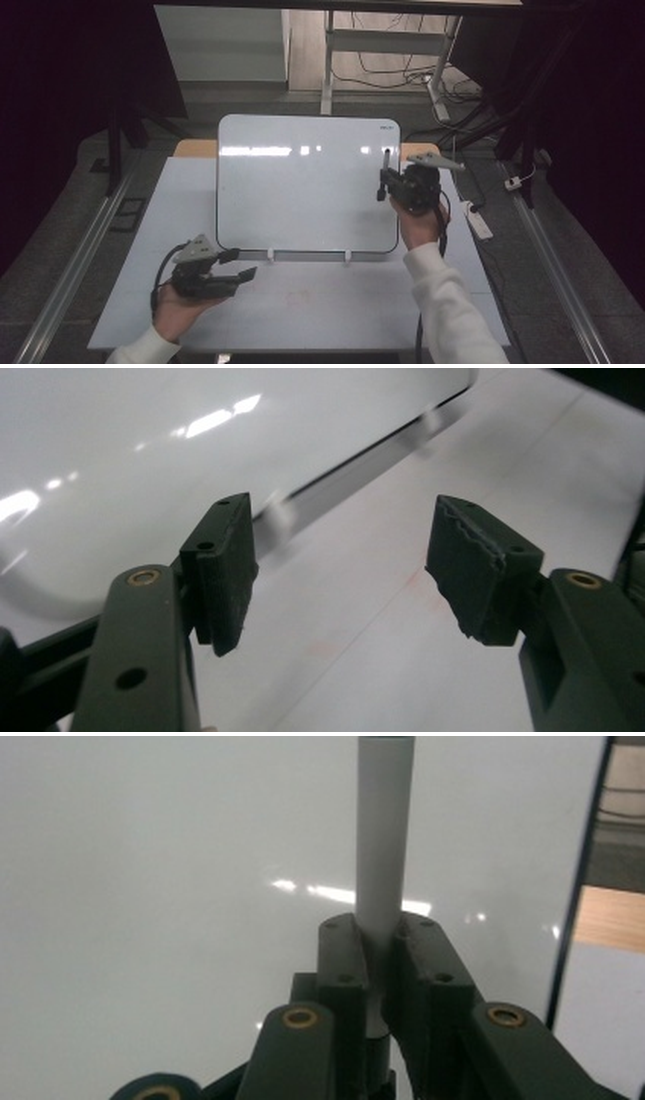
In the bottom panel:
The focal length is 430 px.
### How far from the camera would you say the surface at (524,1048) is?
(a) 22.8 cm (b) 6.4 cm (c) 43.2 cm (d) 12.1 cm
(b)

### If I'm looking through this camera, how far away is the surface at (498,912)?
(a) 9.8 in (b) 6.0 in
(b)

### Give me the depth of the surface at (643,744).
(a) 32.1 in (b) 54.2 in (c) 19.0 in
(b)

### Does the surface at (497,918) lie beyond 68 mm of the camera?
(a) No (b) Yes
(b)

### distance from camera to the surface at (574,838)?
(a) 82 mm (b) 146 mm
(b)

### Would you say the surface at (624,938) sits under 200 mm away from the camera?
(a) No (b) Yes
(a)

